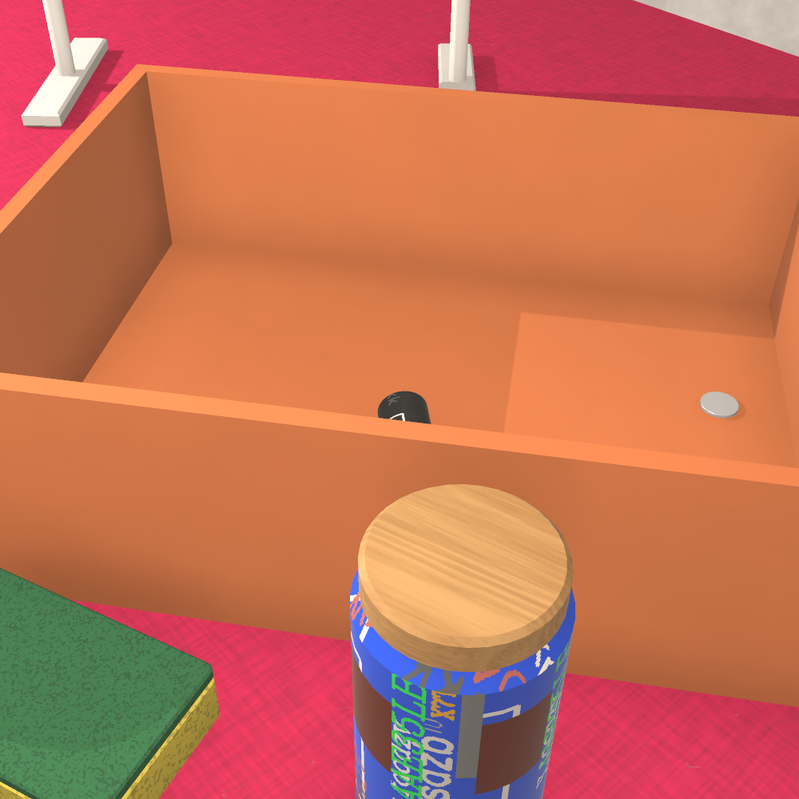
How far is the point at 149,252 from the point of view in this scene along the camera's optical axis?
0.652 metres

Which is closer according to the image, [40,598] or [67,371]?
[40,598]

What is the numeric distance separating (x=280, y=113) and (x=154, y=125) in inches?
3.20

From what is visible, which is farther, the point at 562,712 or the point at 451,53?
the point at 451,53

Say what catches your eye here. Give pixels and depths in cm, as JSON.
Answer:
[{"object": "coin", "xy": [719, 404], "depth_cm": 56.5}]

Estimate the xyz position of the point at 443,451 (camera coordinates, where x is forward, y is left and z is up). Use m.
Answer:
(0.370, -0.016, -0.018)

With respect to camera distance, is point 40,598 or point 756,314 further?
point 756,314

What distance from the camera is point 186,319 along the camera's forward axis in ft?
2.048

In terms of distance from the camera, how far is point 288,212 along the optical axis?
0.660m

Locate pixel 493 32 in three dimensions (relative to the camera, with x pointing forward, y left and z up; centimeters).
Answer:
(99.3, -8.9, 34.8)

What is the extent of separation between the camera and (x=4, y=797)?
0.376 metres

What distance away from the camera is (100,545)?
436mm

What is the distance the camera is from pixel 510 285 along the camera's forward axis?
25.80 inches

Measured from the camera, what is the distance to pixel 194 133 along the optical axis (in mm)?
636

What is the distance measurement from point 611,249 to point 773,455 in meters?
0.168

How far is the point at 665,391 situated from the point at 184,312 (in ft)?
0.933

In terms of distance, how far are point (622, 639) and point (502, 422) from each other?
164mm

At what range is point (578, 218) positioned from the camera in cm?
62.8
